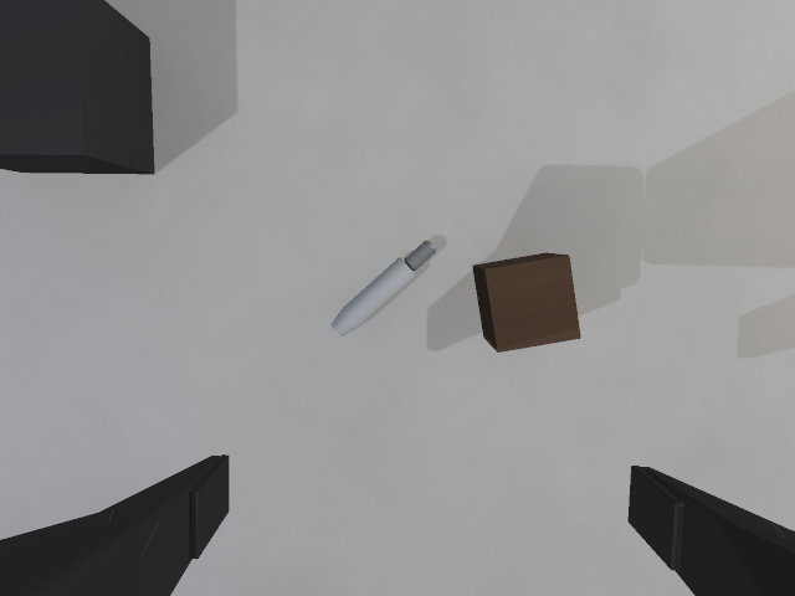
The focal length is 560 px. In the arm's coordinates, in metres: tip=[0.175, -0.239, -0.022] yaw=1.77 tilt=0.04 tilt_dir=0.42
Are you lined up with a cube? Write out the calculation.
Cube: pixel (527, 301)
Going straight down, the gripper lands at: (415, 400)
Gap right in the picture ≈ 0.031 m
Gap up in the picture ≈ 0.040 m
Picture right, in the arm's axes = (cos(yaw), sin(yaw)) = (cos(1.77), sin(1.77)) = (-0.198, 0.980)
Picture up, in the arm's axes = (-sin(yaw), cos(yaw)) = (-0.980, -0.198)
Move = gap right × picture right + gap up × picture up = 0.031 × (-0.198, 0.980) + 0.040 × (-0.980, -0.198) = (-0.045, 0.022) m
Goal = tip + move = (0.175, -0.239) + (-0.045, 0.022) = (0.130, -0.217) m
Distance to move = √((-0.045)² + 0.022²) = 0.050 m
Lined up (within 0.02 m)? 0.050 ≥ 0.02, so no
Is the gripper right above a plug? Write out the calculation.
Plug: pixel (381, 289)
Going straight down, the gripper lands at: (415, 400)
Gap right in the picture ≈ -0.013 m
Gap up in the picture ≈ 0.040 m
Picture right, in the arm's axes = (cos(yaw), sin(yaw)) = (cos(1.77), sin(1.77)) = (-0.198, 0.980)
Picture up, in the arm's axes = (-sin(yaw), cos(yaw)) = (-0.980, -0.198)
Move = gap right × picture right + gap up × picture up = -0.013 × (-0.198, 0.980) + 0.040 × (-0.980, -0.198) = (-0.037, -0.021) m
Goal = tip + move = (0.175, -0.239) + (-0.037, -0.021) = (0.138, -0.260) m
Distance to move = √((-0.037)² + (-0.021)²) = 0.043 m
Lined up (within 0.02 m)? 0.043 ≥ 0.02, so no
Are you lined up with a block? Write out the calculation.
Block: pixel (73, 90)
Going straight down, the gripper lands at: (415, 400)
Gap right in the picture ≈ -0.094 m
Gap up in the picture ≈ 0.094 m
Picture right, in the arm's axes = (cos(yaw), sin(yaw)) = (cos(1.77), sin(1.77)) = (-0.198, 0.980)
Picture up, in the arm's axes = (-sin(yaw), cos(yaw)) = (-0.980, -0.198)
Move = gap right × picture right + gap up × picture up = -0.094 × (-0.198, 0.980) + 0.094 × (-0.980, -0.198) = (-0.074, -0.111) m
Goal = tip + move = (0.175, -0.239) + (-0.074, -0.111) = (0.101, -0.350) m
Distance to move = √((-0.074)² + (-0.111)²) = 0.133 m
Lined up (within 0.02 m)? 0.133 ≥ 0.02, so no
